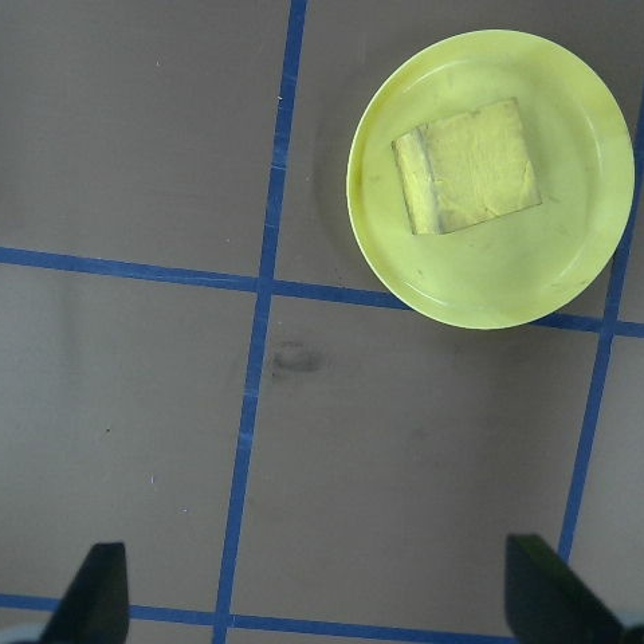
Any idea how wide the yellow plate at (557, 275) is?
I'd estimate 7.3 inches.
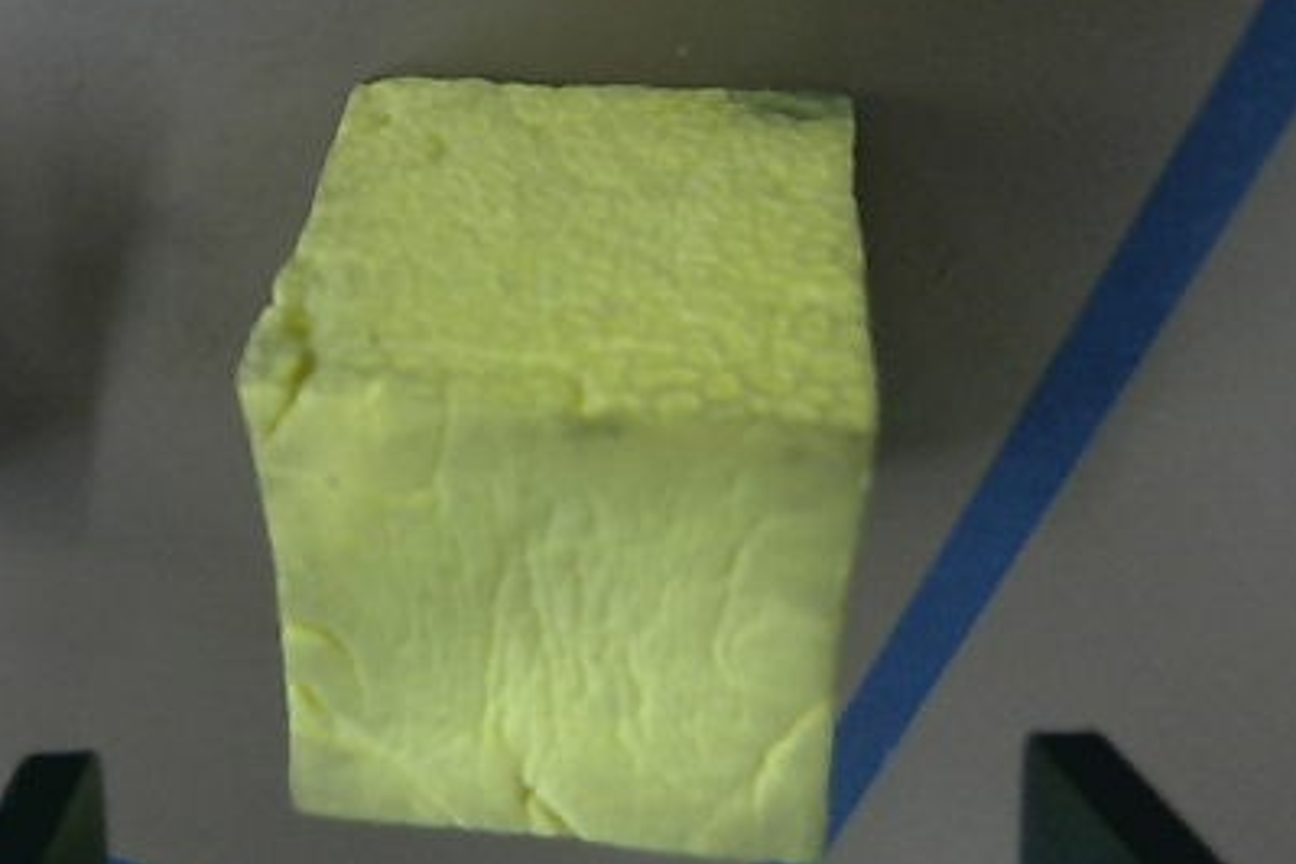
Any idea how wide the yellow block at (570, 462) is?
I'd estimate 2.2 inches.
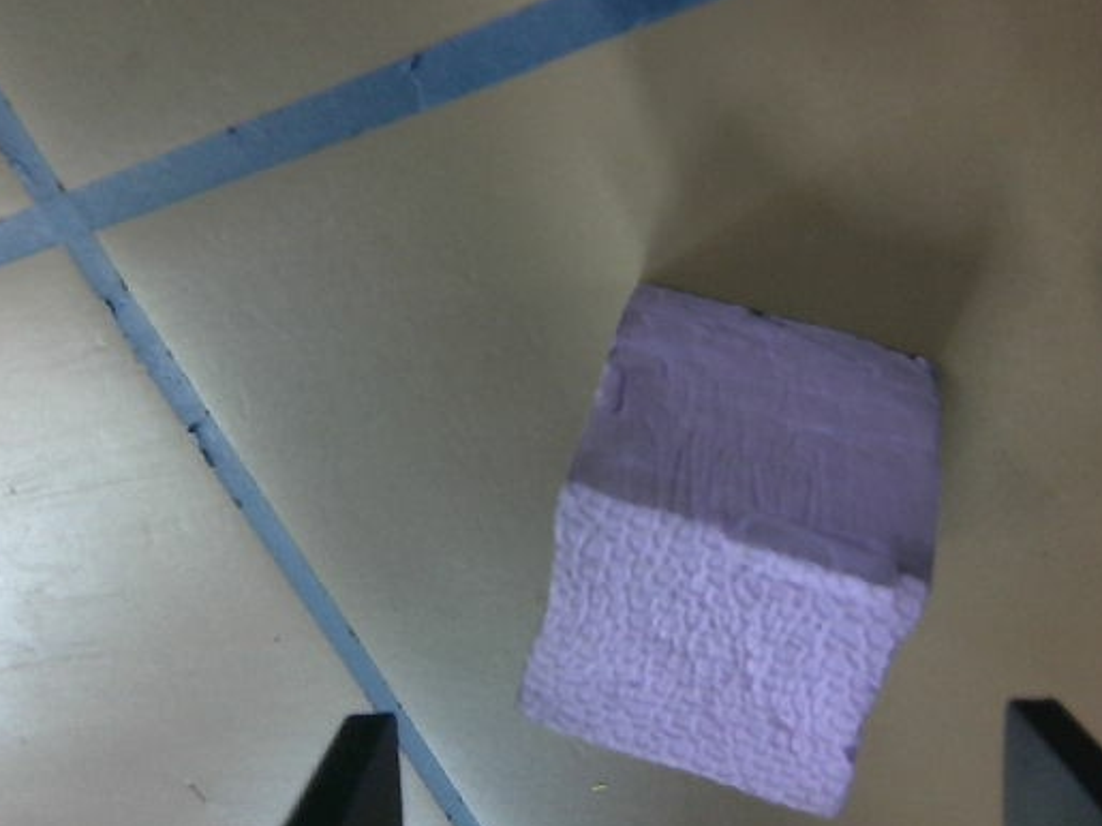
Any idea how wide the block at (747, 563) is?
I'd estimate 2.0 inches.
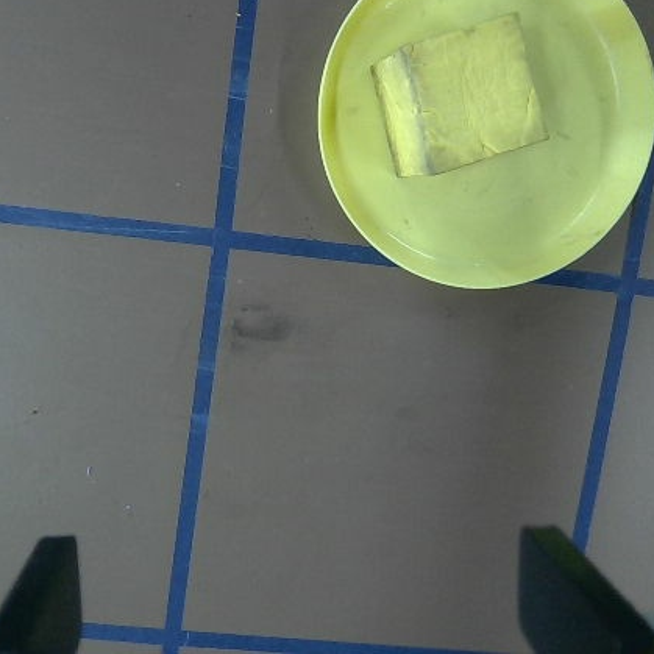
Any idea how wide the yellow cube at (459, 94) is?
I'd estimate 2.8 inches.
